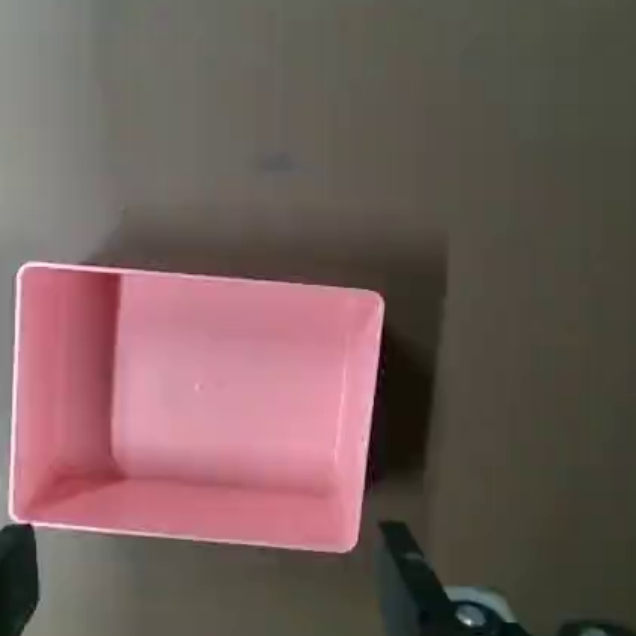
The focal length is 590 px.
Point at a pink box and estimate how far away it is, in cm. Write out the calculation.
Position in the image: (195, 406)
Endpoints: (179, 537), (202, 276)
Size in pixels = sqrt((202 - 179)^2 + (537 - 276)^2) = 262 px
True size ≈ 25.7 cm
Depth = focal length * true size / size in pixels = 590 * 25.7 / 262 = 57.9 cm
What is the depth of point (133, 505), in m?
0.578
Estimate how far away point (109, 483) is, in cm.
61.6
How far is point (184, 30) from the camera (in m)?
0.580
